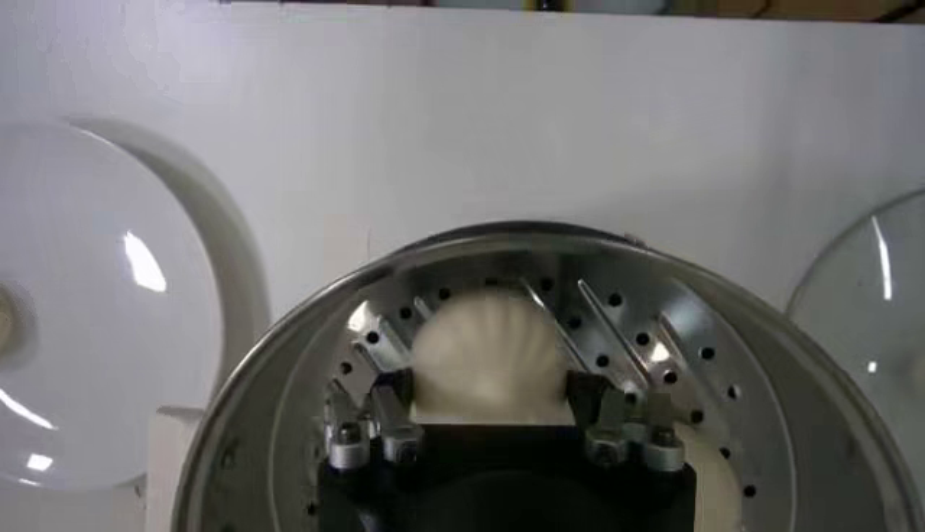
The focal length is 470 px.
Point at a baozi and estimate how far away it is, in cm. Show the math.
Position in the image: (489, 354)
Edges: (411, 357), (565, 357)
Size in the image = 565 − 411 = 154 px
True size ≈ 7.6 cm
Depth = focal length × true size ÷ size in the image = 470 × 7.6 ÷ 154 = 23.2 cm
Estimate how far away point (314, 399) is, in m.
0.262
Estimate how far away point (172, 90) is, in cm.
39.3
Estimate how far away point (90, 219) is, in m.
0.409
